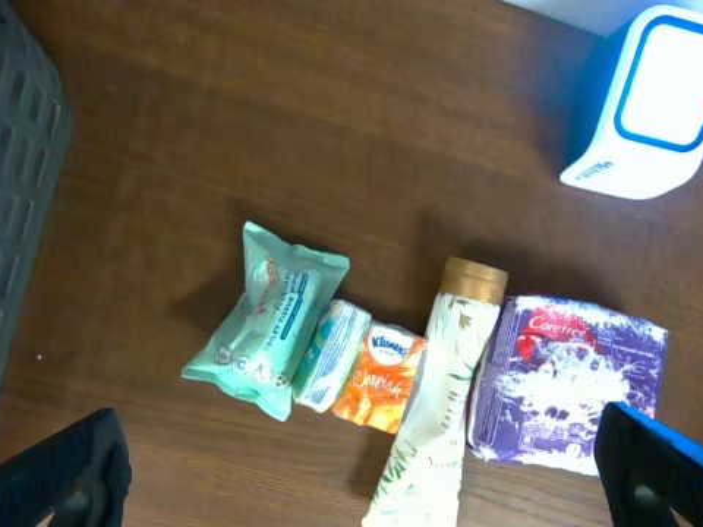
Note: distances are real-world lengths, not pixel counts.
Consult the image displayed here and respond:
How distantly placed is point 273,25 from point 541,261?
11.59 inches

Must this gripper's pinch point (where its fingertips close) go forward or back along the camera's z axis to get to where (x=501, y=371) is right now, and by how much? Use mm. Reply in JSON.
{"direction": "forward", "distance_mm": 240}

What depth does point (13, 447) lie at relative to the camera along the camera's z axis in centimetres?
34.4

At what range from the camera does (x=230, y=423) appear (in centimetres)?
36.1

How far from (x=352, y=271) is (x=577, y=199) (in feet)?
0.674

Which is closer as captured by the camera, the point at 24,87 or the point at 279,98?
the point at 24,87

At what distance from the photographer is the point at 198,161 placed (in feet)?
1.220

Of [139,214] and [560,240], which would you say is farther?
[560,240]

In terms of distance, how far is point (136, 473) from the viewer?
35.2 centimetres

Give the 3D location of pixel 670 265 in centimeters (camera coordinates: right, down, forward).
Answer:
(28.2, 0.2, 40.9)

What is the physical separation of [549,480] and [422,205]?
0.251 m

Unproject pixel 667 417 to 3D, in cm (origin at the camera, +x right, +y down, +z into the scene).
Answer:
(27.4, 13.4, 40.0)

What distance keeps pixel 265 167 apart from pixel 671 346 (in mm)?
379

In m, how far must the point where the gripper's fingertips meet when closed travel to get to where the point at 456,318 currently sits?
0.257

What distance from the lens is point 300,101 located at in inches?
15.11

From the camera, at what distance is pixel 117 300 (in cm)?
35.8

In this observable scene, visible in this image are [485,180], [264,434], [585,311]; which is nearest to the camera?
[585,311]

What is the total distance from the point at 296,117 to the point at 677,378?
1.295 ft

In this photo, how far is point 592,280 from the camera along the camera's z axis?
40.1 centimetres

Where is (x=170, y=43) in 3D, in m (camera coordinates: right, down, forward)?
(-0.142, -0.173, 0.376)

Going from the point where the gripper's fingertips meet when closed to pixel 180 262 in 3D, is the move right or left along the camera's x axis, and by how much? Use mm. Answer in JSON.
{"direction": "left", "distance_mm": 131}

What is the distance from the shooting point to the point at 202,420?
359 millimetres

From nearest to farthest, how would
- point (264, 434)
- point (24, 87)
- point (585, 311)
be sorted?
point (24, 87)
point (585, 311)
point (264, 434)

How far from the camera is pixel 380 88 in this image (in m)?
0.392

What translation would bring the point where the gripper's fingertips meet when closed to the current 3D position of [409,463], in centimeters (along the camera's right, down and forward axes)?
(4.0, 11.0, 24.5)

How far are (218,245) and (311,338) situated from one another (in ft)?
0.339
